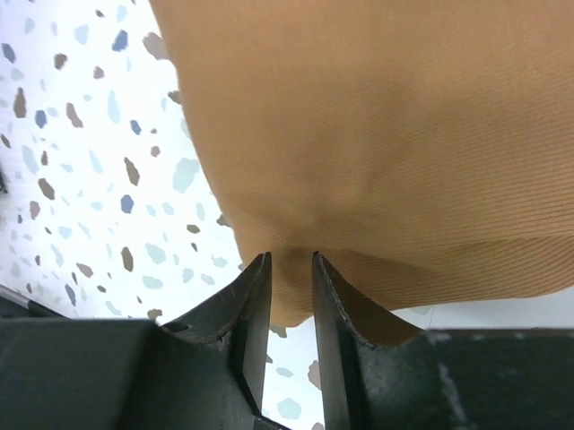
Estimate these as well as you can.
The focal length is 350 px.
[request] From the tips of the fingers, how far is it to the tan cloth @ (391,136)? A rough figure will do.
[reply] 7 cm
